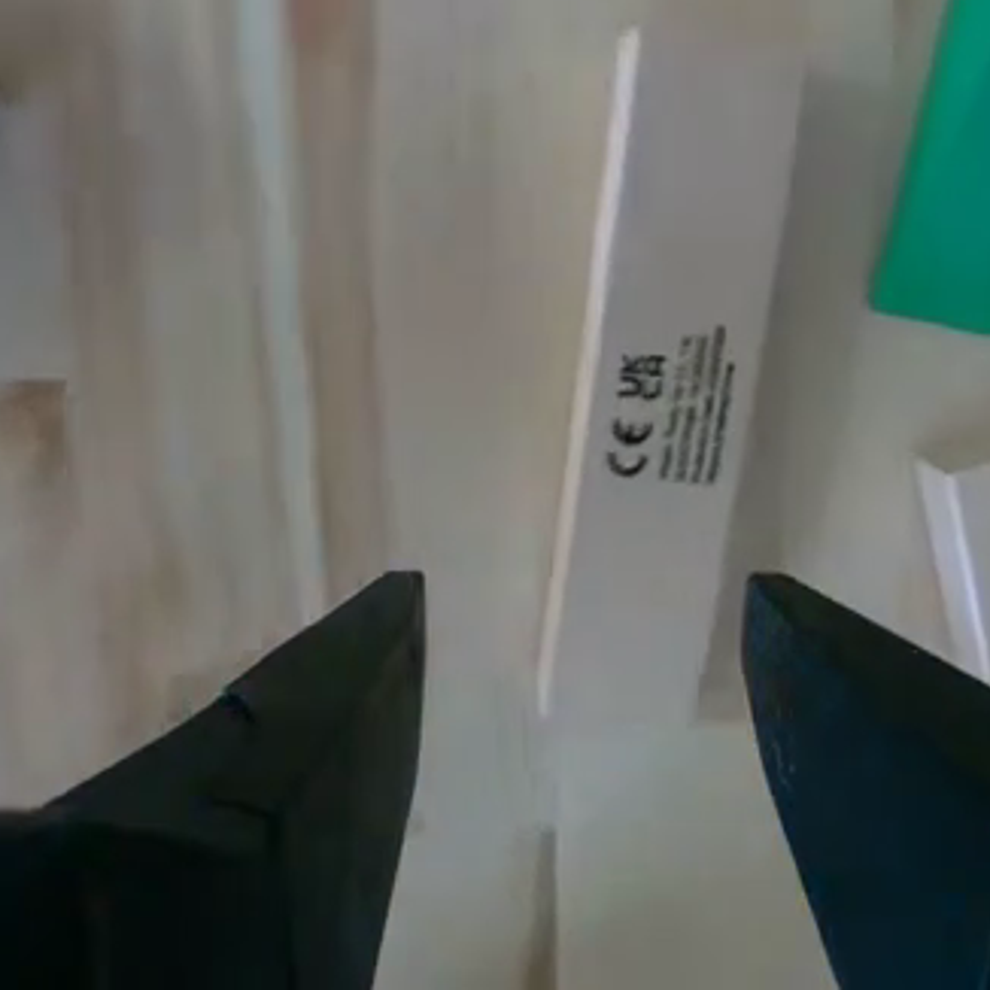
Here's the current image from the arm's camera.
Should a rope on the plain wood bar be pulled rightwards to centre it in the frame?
no
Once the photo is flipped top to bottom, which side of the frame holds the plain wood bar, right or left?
right
